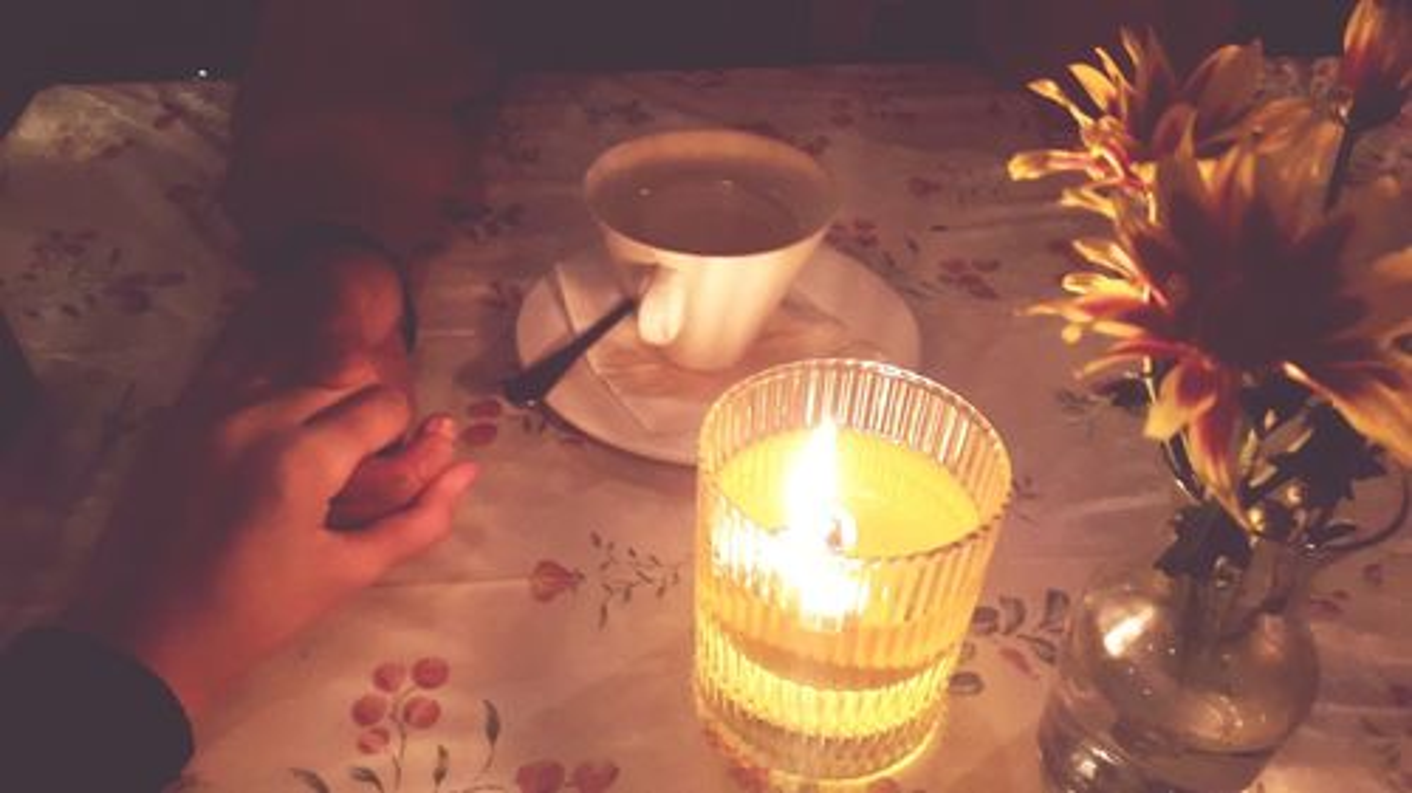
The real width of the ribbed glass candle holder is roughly 7.8 centimetres.
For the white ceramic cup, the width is 8.0 centimetres.
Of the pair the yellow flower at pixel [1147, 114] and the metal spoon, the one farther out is the metal spoon.
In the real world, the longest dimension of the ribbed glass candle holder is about 11.4 centimetres.
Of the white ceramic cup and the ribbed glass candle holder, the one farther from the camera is the white ceramic cup.
